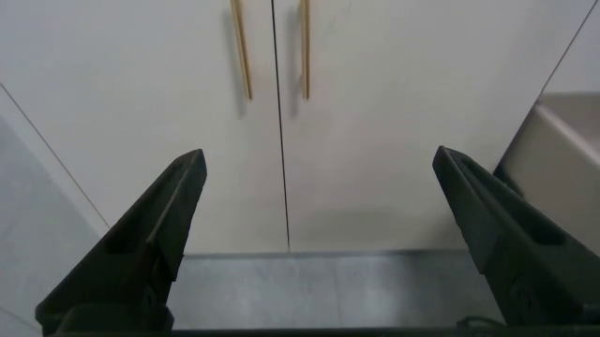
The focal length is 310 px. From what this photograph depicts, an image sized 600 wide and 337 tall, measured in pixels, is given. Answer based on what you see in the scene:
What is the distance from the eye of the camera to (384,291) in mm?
837

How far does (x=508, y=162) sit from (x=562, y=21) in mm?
268

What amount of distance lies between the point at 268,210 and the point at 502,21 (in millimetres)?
518

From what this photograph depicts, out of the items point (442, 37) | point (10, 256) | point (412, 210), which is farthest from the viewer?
point (412, 210)

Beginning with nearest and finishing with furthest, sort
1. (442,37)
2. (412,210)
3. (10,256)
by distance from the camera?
(442,37), (10,256), (412,210)

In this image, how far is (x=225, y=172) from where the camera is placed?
58.4 centimetres

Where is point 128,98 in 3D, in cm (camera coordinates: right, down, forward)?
(-26.1, -11.1, 46.3)

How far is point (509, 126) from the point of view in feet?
1.718

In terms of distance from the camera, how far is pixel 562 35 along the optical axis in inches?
16.26

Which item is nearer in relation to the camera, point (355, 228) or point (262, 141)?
point (262, 141)

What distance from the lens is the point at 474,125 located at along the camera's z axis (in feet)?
1.704

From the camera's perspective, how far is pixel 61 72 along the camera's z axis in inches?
16.91

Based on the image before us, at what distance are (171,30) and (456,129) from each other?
471mm

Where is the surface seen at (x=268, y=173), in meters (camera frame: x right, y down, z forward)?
(-0.059, 0.004, 0.590)

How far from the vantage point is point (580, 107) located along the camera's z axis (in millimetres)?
503

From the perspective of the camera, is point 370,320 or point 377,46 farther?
point 370,320

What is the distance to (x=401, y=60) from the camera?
432mm

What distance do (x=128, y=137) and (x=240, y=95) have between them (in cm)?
21.6

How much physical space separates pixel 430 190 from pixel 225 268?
605mm

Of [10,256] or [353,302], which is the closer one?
[10,256]

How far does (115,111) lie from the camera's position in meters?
0.480

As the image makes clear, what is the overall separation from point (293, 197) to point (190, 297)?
1.489 feet

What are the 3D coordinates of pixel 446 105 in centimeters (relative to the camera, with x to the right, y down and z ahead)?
(23.8, -10.7, 48.8)
